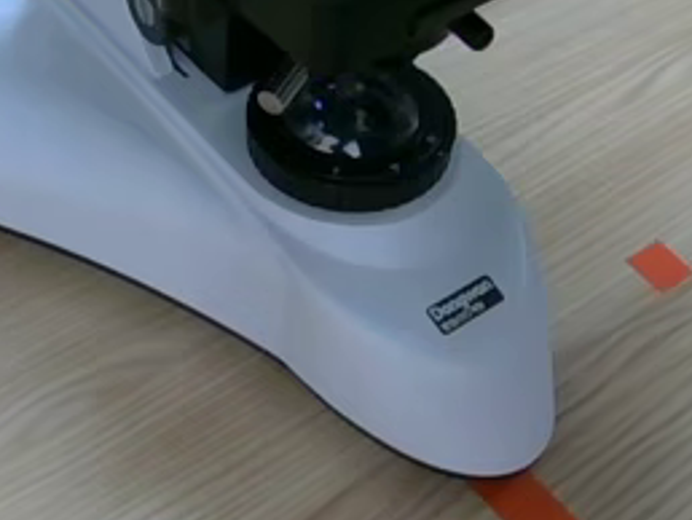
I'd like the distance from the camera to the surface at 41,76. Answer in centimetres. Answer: About 37.5 centimetres.
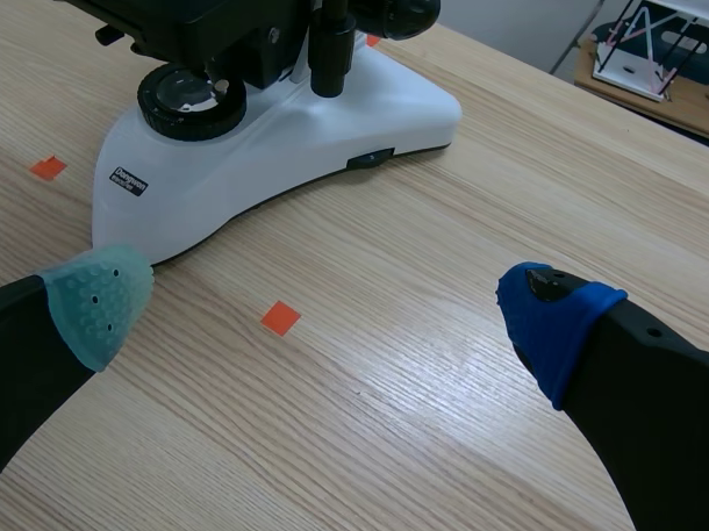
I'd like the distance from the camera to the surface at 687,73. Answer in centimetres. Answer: About 104.1 centimetres.
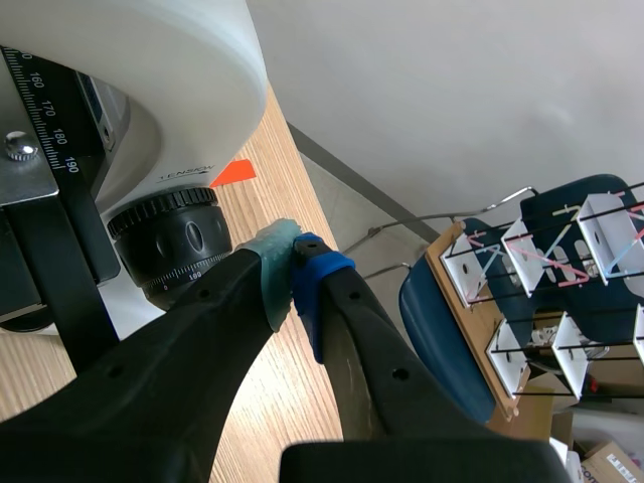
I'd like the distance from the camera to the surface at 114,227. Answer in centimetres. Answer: About 18.9 centimetres.
